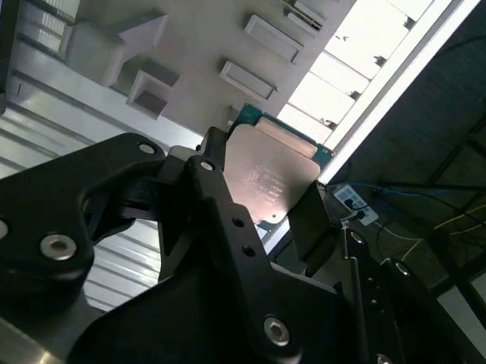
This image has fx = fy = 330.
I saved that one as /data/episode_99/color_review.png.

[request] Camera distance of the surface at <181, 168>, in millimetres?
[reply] 112
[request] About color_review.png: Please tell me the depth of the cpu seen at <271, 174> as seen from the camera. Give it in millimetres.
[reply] 144
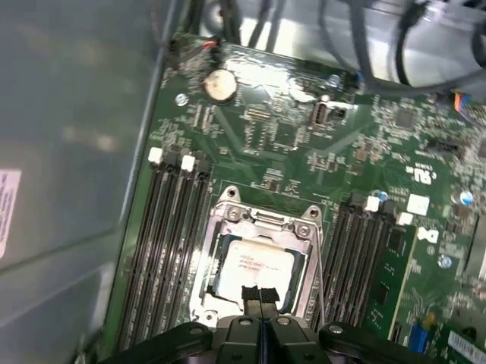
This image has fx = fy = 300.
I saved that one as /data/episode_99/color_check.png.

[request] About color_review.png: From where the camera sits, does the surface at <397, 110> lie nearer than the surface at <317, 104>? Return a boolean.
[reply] False
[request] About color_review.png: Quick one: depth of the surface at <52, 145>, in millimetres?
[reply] 390
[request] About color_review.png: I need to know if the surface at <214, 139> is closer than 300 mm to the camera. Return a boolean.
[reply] True
